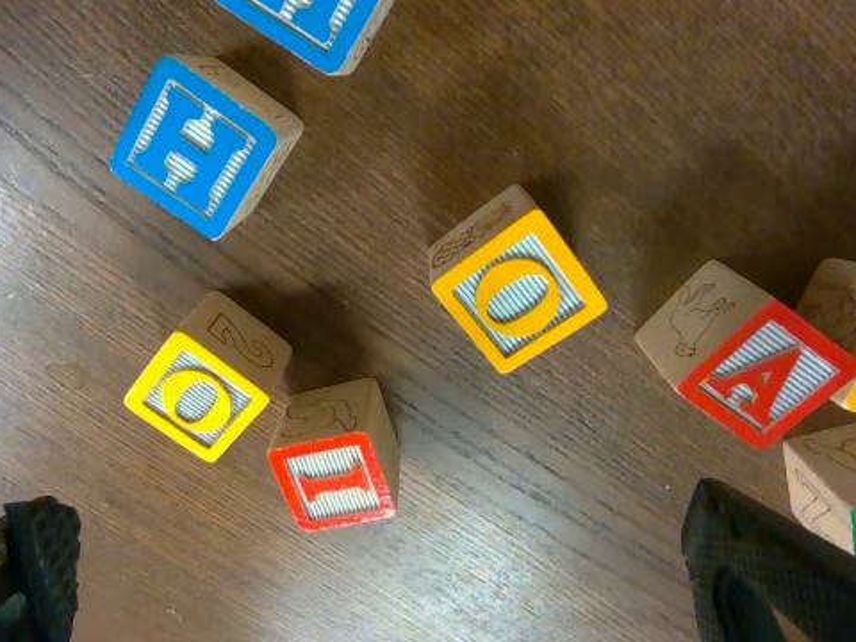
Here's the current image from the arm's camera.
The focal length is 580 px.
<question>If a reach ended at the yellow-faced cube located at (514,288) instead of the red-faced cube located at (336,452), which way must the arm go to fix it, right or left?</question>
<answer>left</answer>
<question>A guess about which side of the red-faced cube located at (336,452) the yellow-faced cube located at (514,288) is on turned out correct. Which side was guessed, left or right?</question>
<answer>right</answer>
